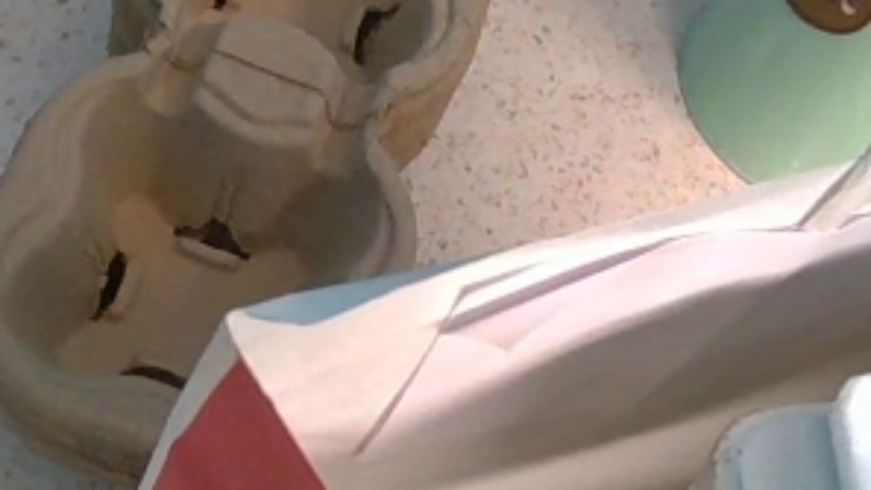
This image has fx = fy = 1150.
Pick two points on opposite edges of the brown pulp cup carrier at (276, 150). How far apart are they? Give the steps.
Physical size ≈ 8.8 cm
Edges: (96, 71), (413, 210)
Size in pixels = sqrt((413 - 96)^2 + (210 - 71)^2) = 346 px
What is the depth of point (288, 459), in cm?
9.0
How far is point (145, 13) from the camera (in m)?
0.306
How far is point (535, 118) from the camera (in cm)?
43.8
